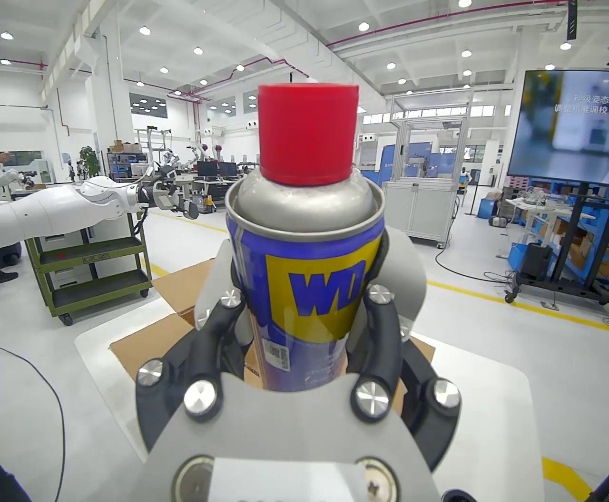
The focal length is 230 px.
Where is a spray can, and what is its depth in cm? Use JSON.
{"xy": [305, 224], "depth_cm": 7.2}
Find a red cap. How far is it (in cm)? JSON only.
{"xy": [307, 122], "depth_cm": 6.7}
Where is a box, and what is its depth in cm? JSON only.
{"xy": [181, 288], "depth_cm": 51.2}
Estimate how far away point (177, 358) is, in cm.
7.8
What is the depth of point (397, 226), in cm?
337.3
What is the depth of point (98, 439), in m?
0.796
